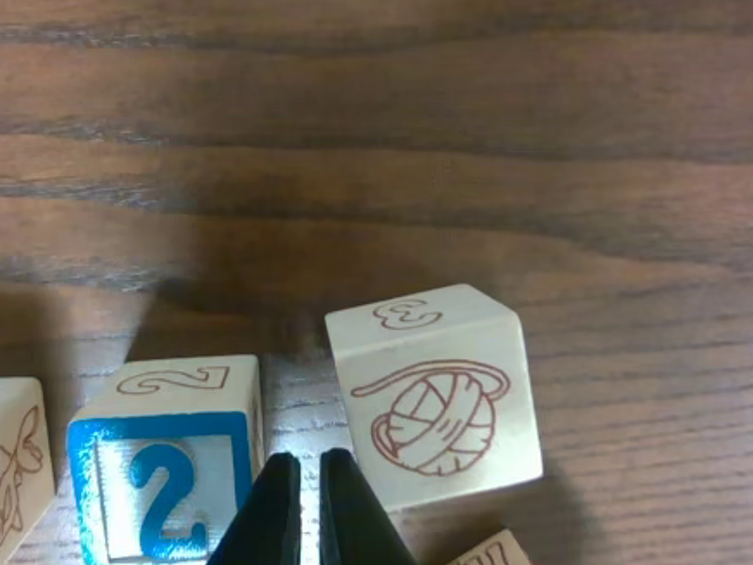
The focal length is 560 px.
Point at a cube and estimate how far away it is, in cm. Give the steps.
Pixel: (429, 348)
Edge pixels: (348, 415), (527, 375)
Size in pixels = sqrt((527 - 348)**2 + (415 - 375)**2) = 183 px
Real size ~ 2.9 cm
Distance = focal length * real size / size in pixels = 560 * 2.9 / 183 = 8.9 cm
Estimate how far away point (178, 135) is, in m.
0.11
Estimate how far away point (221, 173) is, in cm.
11.3
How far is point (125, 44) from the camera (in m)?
0.11
